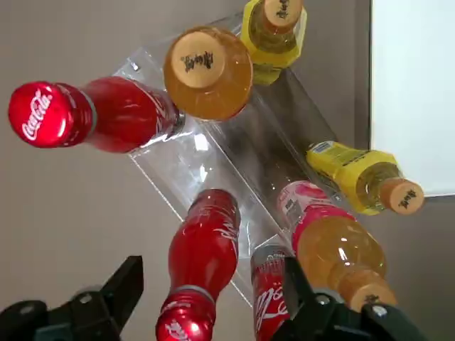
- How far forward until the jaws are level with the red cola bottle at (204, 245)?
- About 27 millimeters.
